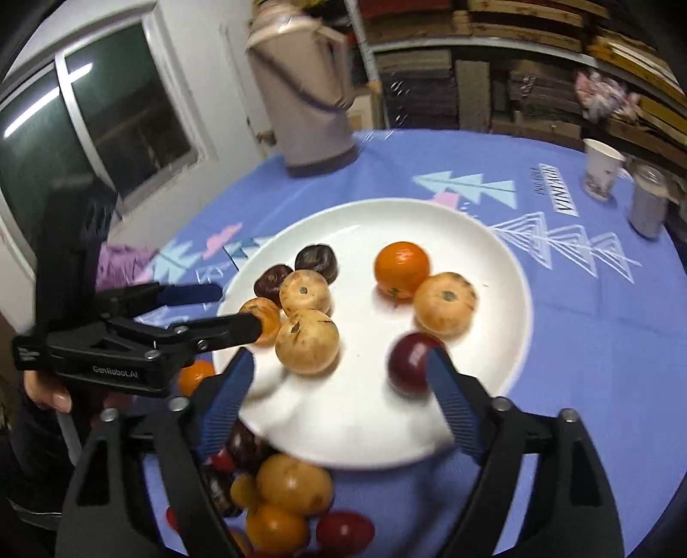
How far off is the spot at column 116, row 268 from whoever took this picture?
26.2 inches
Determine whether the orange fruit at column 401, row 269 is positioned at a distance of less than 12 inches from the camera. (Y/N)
Y
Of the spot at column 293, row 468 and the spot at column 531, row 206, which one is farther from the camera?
The spot at column 531, row 206
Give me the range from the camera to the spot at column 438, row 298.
6.8 inches
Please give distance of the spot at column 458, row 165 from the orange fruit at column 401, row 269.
12.2 inches
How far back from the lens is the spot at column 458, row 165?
15.1 inches
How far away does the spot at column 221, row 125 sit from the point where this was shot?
46.6 inches
